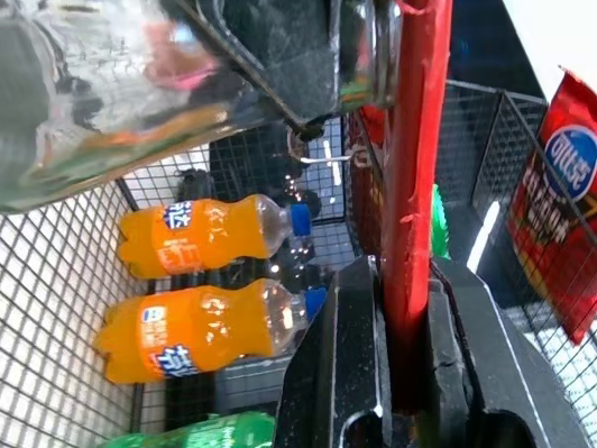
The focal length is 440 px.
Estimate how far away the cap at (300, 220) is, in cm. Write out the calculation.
Actual size ≈ 2.9 cm
Opposite edges: (299, 203), (302, 234)
Size in pixels = √((302 − 299)² + (234 − 203)²) = 31 px
Depth = focal length × actual size ÷ size in pixels = 440 × 2.9 ÷ 31 = 41.2 cm
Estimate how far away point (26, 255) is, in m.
0.234
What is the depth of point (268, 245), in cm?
36.6
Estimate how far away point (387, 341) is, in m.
0.072
